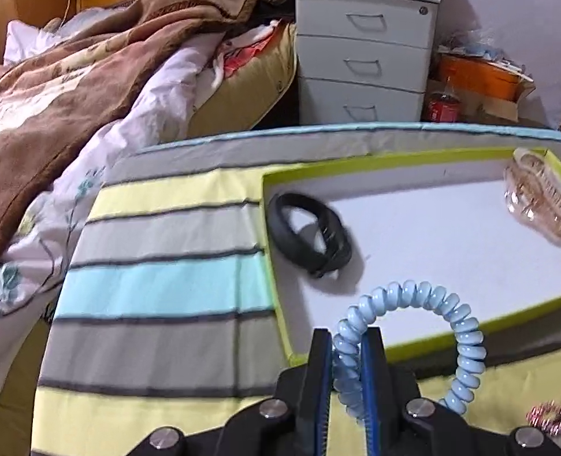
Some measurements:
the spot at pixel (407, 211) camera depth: 267 millimetres
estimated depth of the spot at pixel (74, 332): 220 millimetres
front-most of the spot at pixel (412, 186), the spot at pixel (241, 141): The spot at pixel (412, 186)
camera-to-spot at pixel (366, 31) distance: 844 millimetres
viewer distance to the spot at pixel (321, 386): 82 millimetres
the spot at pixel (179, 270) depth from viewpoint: 250 millimetres
